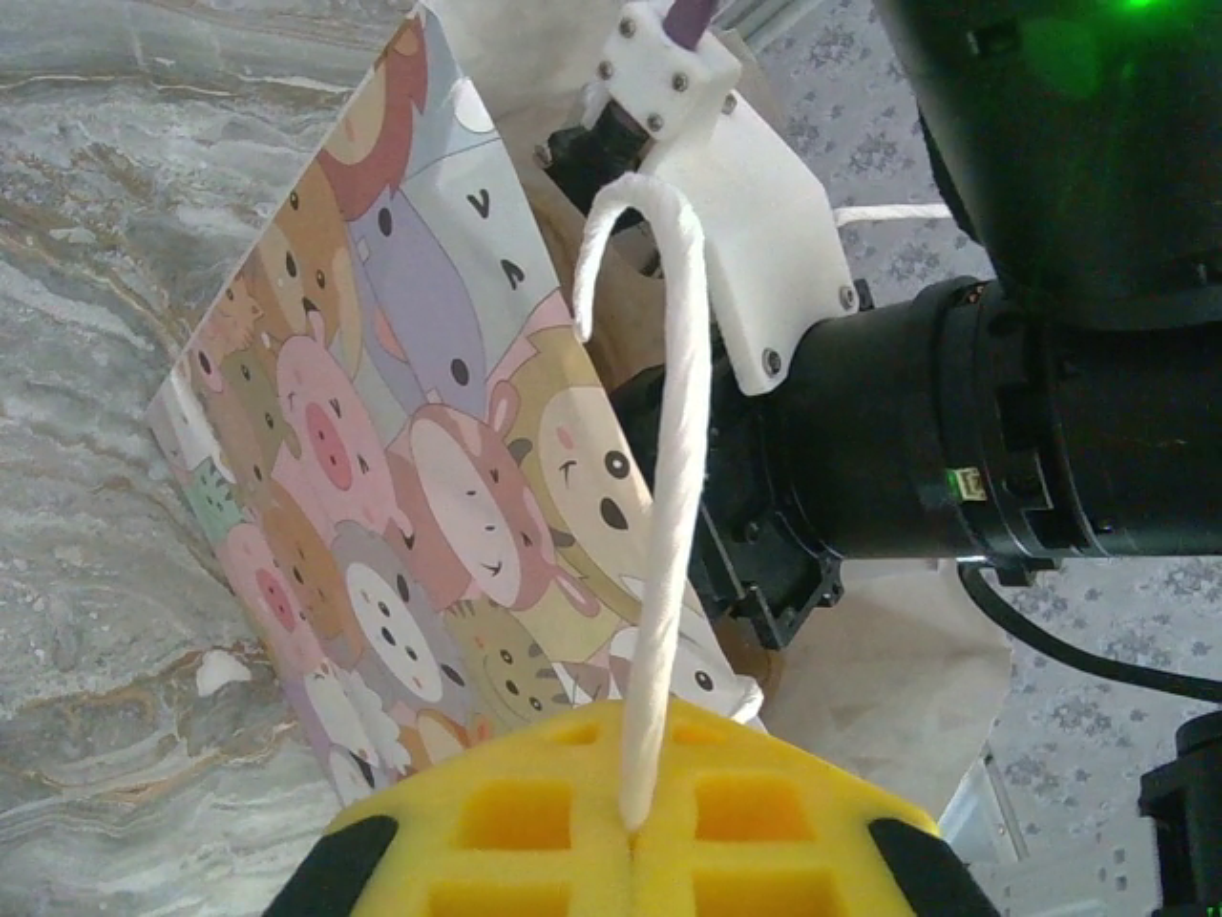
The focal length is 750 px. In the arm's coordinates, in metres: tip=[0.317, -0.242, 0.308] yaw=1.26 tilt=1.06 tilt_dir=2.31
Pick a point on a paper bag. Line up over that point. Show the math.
Paper bag: at (382, 478)
Where the gripper would land: (143, 772)
Offset right in the picture ≈ 0.001 m
Offset up in the picture ≈ 0.063 m
Picture right, in the arm's axes = (cos(yaw), sin(yaw)) = (cos(1.26), sin(1.26)) = (0.306, 0.952)
Picture up, in the arm's axes = (-sin(yaw), cos(yaw)) = (-0.952, 0.306)
Move = offset right × picture right + offset up × picture up = 0.001 × (0.306, 0.952) + 0.063 × (-0.952, 0.306) = (-0.060, 0.020) m
Target = tip + move = (0.317, -0.242) + (-0.060, 0.020) = (0.257, -0.222) m
Distance to move = √((-0.060)² + 0.020²) = 0.063 m
Lined up before the move (within 0.02 m)? 0.063 ≥ 0.02, so no
